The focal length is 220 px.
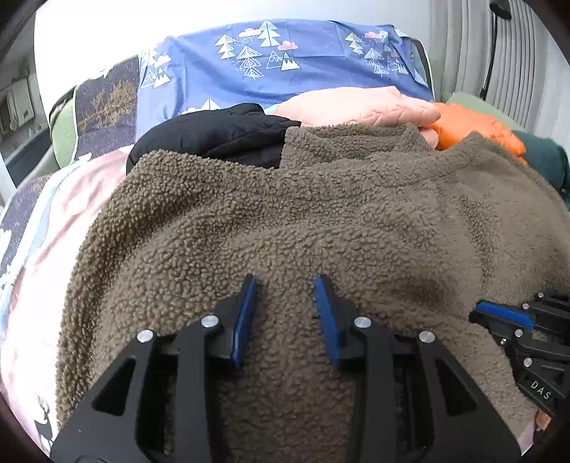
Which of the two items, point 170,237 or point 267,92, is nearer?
point 170,237

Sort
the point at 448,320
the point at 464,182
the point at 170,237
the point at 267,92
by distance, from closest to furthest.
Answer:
the point at 448,320, the point at 170,237, the point at 464,182, the point at 267,92

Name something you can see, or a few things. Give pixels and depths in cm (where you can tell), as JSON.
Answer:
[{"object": "pink quilted jacket", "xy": [356, 107], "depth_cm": 29.0}, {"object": "dark green garment", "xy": [545, 157]}, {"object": "large brown fleece jacket", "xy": [321, 221], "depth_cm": 16.5}, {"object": "orange jacket", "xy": [477, 128]}, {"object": "black jacket", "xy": [221, 139], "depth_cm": 24.0}]

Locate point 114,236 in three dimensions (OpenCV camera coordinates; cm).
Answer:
(-12.6, 0.6, 12.9)

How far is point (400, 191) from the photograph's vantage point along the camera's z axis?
0.598 feet

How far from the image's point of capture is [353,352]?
70 mm

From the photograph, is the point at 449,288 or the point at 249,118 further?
the point at 249,118

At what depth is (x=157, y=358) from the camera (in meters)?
0.062

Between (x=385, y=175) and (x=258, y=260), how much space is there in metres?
0.145

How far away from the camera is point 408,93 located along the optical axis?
852mm

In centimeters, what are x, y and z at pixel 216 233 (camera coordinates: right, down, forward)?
(-4.8, 0.4, 15.0)

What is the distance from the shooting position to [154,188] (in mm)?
151

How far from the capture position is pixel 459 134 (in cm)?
29.0

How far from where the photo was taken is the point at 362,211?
0.165 m

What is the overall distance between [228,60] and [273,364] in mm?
1020

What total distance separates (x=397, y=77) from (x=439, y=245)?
1133 mm

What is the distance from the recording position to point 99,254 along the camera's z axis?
0.394ft

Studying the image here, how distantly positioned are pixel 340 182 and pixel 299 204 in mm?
44
